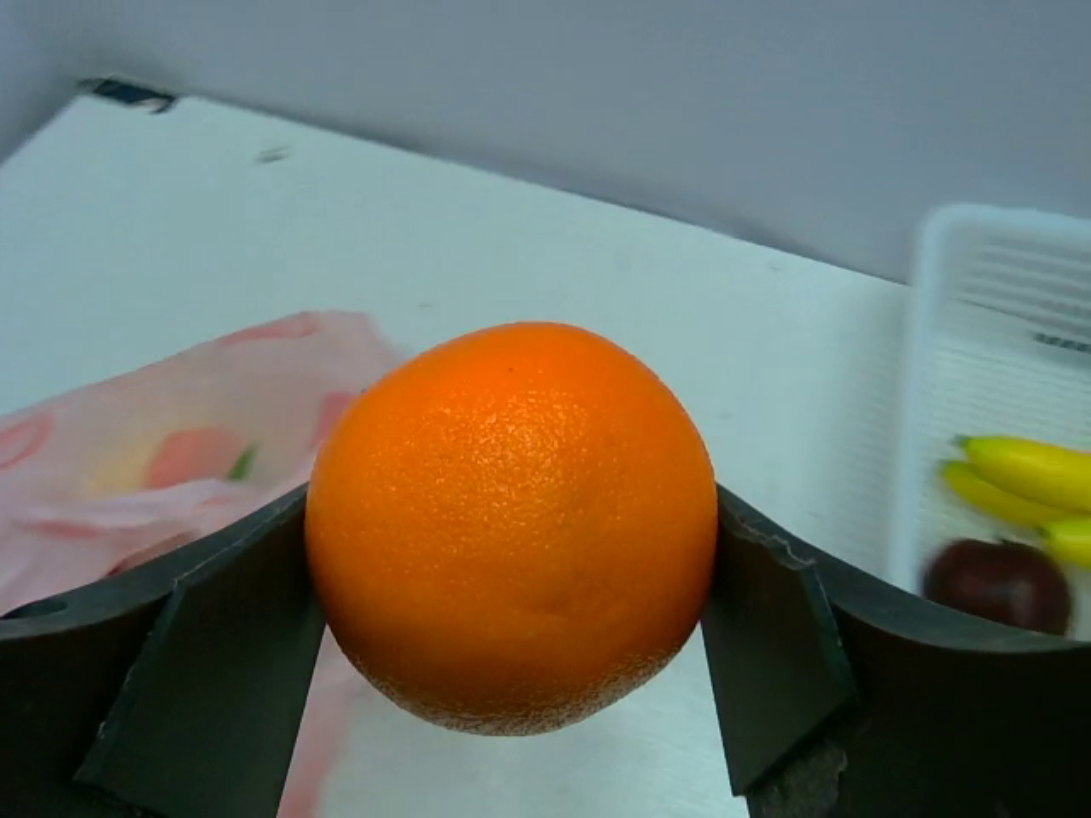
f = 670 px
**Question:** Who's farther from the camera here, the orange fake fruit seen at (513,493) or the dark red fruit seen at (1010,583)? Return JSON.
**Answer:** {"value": "dark red fruit"}

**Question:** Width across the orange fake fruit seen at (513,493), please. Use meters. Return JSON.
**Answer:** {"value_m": 0.070}

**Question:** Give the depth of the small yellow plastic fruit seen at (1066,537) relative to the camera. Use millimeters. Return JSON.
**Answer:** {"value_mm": 394}

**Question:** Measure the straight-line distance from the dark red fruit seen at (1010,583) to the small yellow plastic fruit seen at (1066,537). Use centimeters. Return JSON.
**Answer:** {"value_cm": 6.9}

